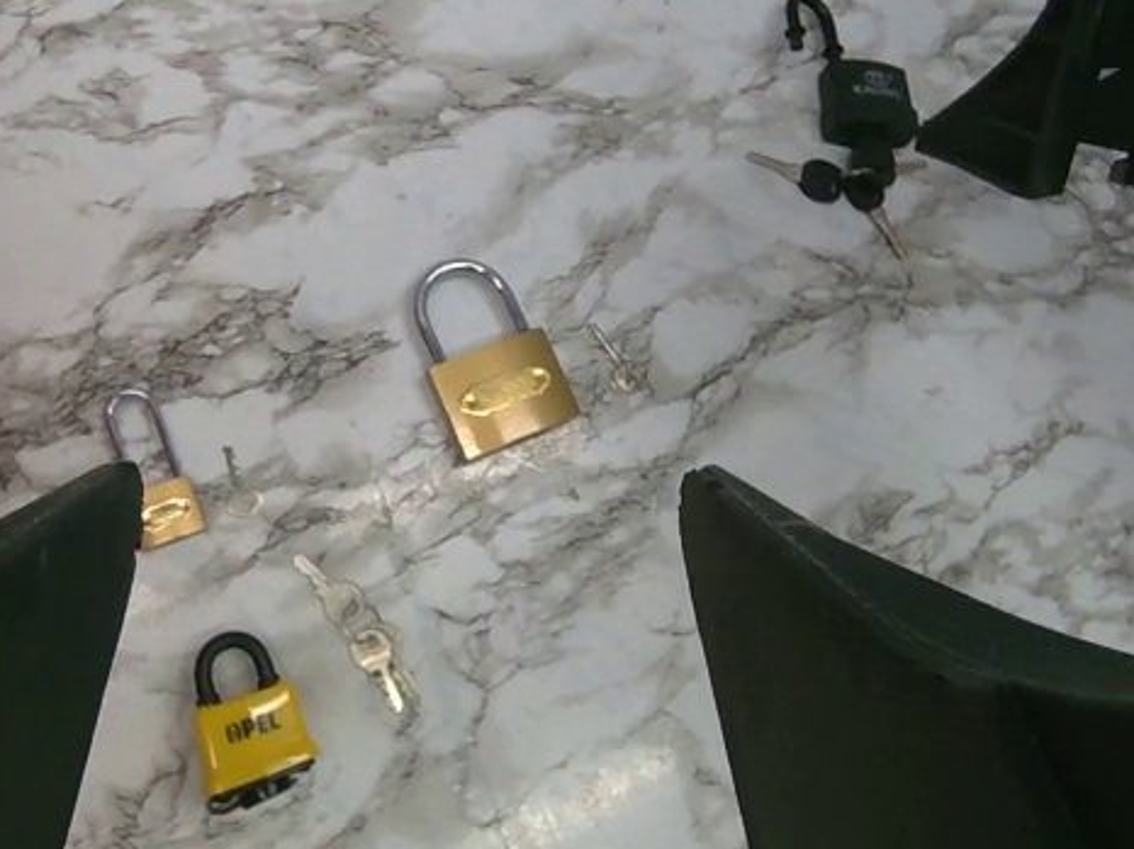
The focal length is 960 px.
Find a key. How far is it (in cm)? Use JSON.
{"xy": [371, 645], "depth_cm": 44.0}
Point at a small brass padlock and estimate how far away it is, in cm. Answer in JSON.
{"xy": [504, 390], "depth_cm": 47.5}
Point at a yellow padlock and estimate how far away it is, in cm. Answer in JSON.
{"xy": [169, 507], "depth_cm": 42.5}
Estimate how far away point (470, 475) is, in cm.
47.6
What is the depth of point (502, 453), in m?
0.483
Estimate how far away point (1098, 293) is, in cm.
62.0
